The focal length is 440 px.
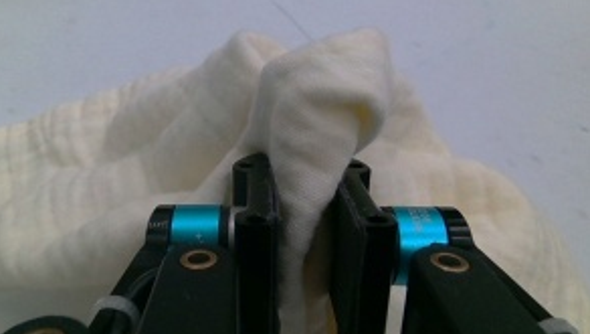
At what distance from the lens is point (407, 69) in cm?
25.0

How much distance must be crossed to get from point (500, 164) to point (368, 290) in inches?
6.92

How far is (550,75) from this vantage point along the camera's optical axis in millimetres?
273

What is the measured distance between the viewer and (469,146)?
0.231 meters

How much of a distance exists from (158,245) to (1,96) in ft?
0.531

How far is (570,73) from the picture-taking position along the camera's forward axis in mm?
277

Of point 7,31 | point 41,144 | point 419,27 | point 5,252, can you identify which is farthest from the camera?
point 419,27

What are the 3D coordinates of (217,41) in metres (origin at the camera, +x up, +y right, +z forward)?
(0.068, -0.043, 0.234)

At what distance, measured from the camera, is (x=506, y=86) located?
0.856 ft

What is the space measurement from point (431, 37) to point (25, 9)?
23.0 centimetres

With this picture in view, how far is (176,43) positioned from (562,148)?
0.212 metres

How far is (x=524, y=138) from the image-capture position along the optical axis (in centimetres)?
24.3

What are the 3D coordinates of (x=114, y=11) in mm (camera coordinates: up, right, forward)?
(86, -100, 232)

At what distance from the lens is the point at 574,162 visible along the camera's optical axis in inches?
9.51

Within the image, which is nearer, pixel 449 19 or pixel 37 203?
pixel 37 203

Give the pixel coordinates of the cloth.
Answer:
(312, 130)

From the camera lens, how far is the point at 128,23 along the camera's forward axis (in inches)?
9.00

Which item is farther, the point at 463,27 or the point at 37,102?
the point at 463,27
